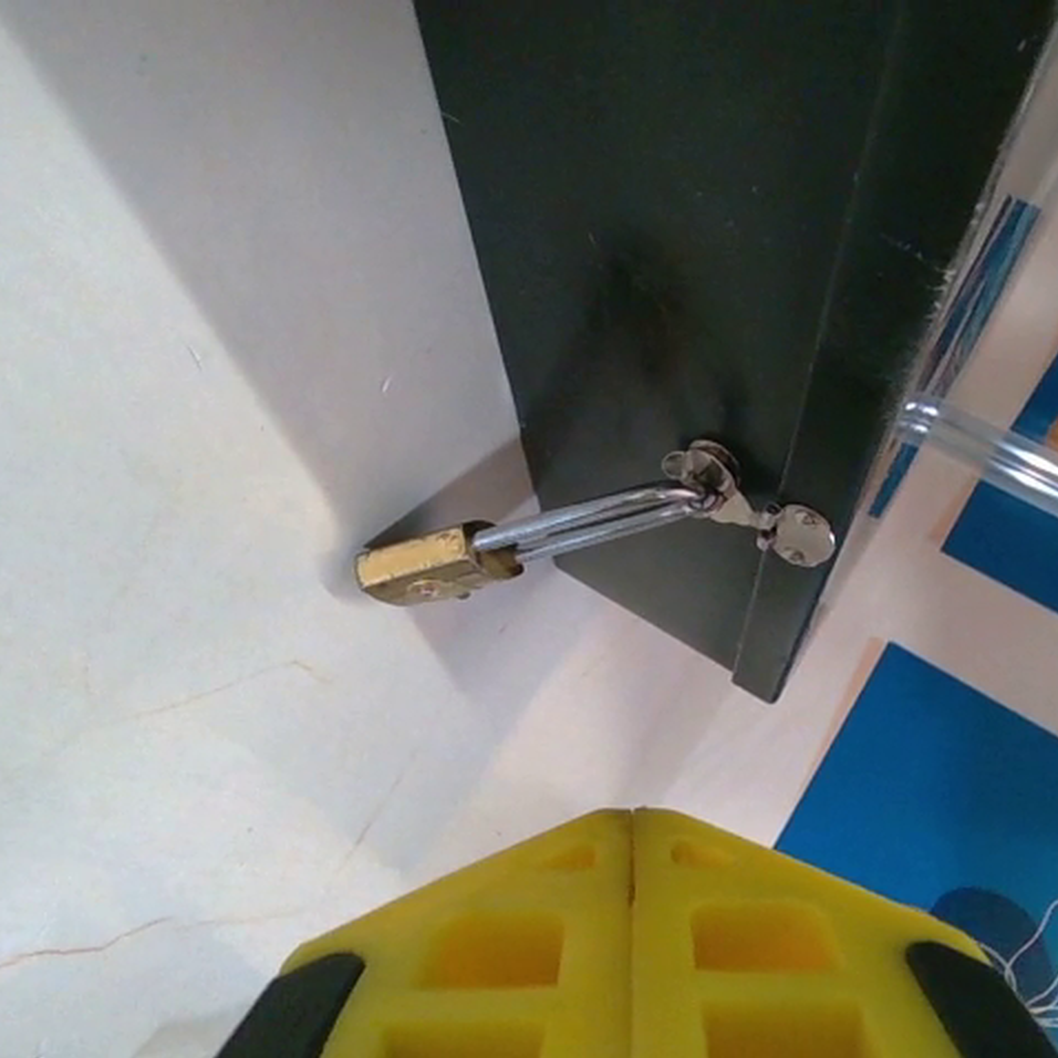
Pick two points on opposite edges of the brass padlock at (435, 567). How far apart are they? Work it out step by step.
Actual span ≈ 3.1 cm
Edges: (361, 587), (507, 549)
Apparent span = √((507 − 361)² + (587 − 549)²) = 151 px
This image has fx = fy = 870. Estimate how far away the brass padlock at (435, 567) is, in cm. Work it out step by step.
Depth = focal length × actual span ÷ apparent span = 870 × 3.1 ÷ 151 = 17.9 cm
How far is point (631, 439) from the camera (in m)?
0.189
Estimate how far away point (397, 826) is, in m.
0.291
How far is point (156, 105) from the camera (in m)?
0.100
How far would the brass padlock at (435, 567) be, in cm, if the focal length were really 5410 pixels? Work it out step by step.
Depth = focal length × actual span ÷ apparent span = 5410 × 3.1 ÷ 151 = 111.1 cm
